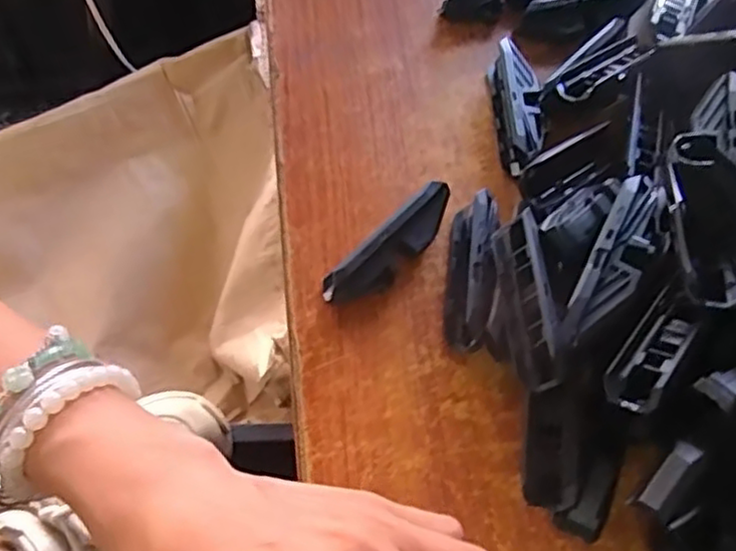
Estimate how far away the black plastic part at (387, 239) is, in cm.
30.3
